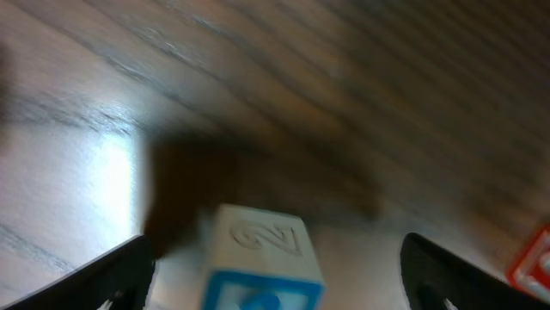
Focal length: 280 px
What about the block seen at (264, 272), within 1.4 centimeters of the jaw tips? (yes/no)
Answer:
no
